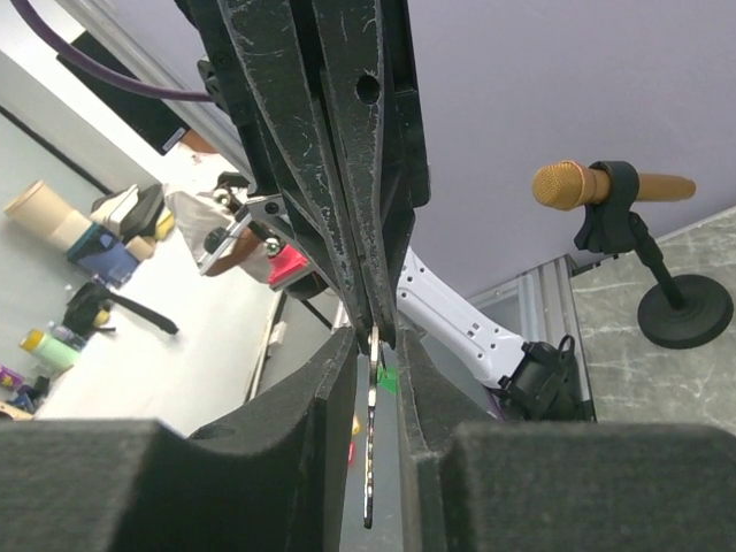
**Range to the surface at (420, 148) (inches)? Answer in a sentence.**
Along the camera's viewing axis, the surface at (420, 148) is 7.8 inches out.

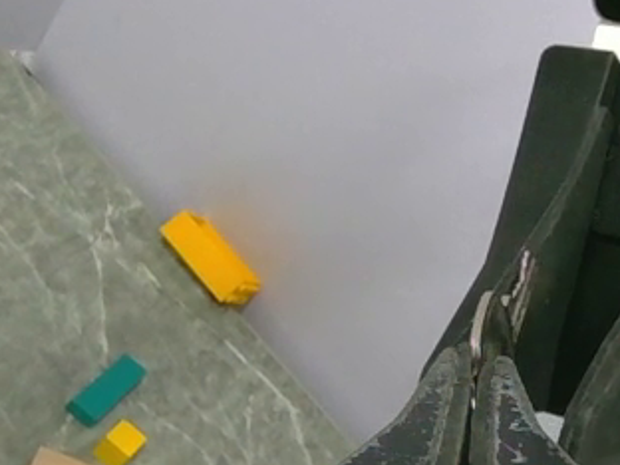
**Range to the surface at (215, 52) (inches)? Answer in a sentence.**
Along the camera's viewing axis, the surface at (215, 52) is 36.3 inches out.

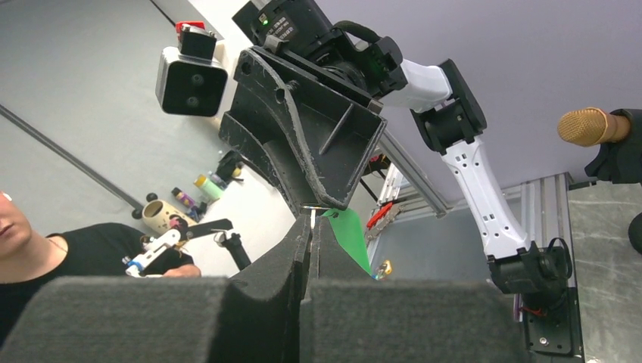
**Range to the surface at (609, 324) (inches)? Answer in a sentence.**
Along the camera's viewing axis, the surface at (609, 324) is 19.5 inches out.

